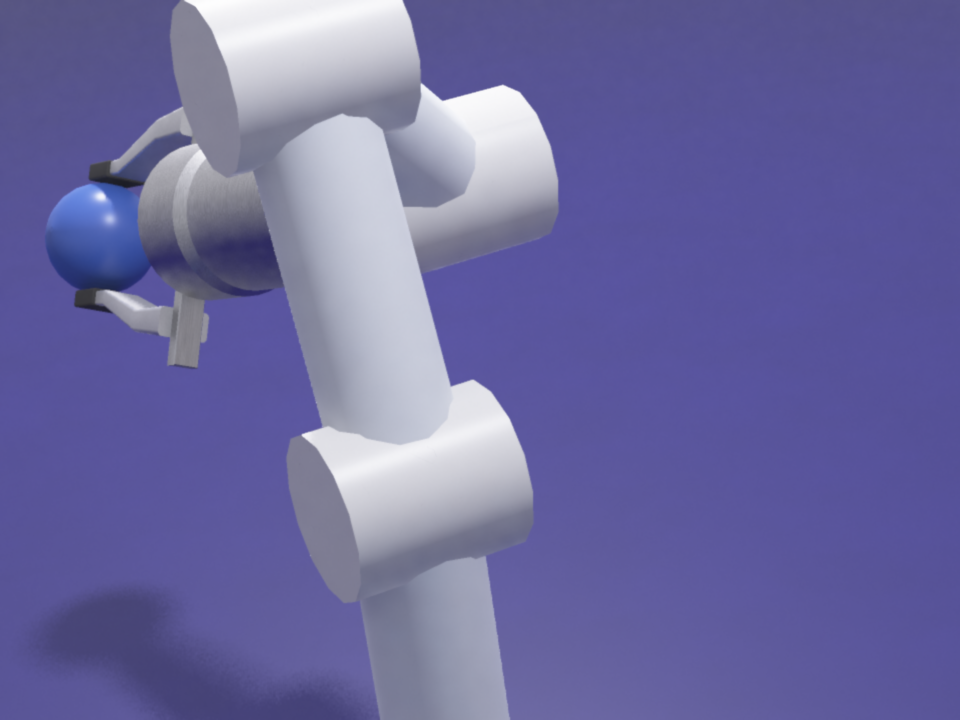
Distance from camera: which is greater, the point at (709, 205) or the ball near (97, 238)?
A) the point at (709, 205)
B) the ball near (97, 238)
-> A)
Which is the more distant of the point at (851, 455) and the point at (339, 564)?
A) the point at (851, 455)
B) the point at (339, 564)
-> A)
Guess how far the point at (480, 681) is from the lens.
A) 775 mm
B) 384 mm
-> A)
Could you estimate how far the point at (246, 274) is from the camera?
A) 917 mm
B) 1791 mm
-> A)
What's the extra depth of the point at (183, 346) beyond the point at (382, 700)?
A) 187 mm
B) 400 mm
-> A)
